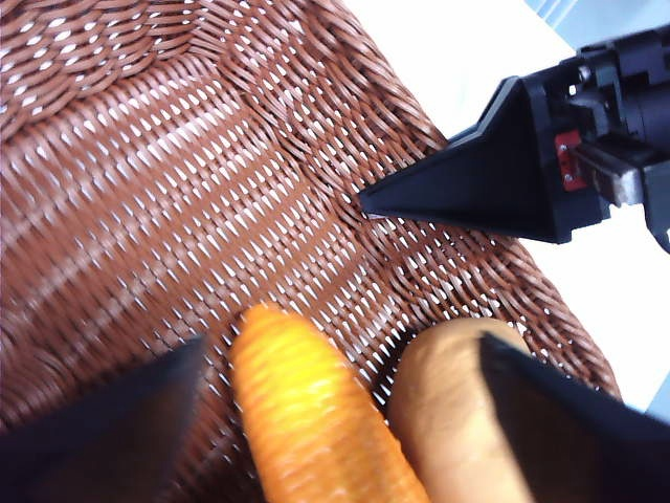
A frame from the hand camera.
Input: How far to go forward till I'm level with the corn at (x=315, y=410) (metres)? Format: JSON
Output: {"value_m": 0.028}
